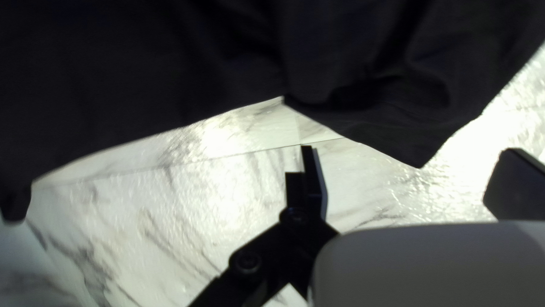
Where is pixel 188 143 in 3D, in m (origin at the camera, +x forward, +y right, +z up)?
(0.283, -0.078, 0.017)

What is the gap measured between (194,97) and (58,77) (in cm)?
10.4

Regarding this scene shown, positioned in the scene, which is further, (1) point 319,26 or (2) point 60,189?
(2) point 60,189

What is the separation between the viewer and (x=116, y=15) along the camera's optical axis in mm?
217

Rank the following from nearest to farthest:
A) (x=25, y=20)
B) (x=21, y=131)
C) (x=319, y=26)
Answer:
(x=319, y=26)
(x=25, y=20)
(x=21, y=131)

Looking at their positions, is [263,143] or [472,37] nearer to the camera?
[472,37]

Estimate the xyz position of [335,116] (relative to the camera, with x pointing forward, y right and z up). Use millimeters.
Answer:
(227, 44, 33)

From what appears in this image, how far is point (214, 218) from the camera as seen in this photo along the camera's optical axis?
1.041 ft

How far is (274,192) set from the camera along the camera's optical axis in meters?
0.299

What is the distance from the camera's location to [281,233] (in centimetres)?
10.7

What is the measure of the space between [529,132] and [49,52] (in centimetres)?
38.1

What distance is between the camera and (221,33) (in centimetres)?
20.8

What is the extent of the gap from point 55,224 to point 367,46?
353 mm

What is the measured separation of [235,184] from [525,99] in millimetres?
251

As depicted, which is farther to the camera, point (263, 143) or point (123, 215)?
point (123, 215)

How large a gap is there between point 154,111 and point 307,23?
0.139 m

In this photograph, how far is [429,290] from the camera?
0.219 feet

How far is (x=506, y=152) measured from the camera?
14.0cm

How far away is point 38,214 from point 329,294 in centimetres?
37.0

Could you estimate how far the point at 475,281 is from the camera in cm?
6.8

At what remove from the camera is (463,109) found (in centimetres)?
21.8

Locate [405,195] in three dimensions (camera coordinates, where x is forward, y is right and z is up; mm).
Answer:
(291, 122, -31)

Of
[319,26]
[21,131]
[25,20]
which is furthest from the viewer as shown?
[21,131]
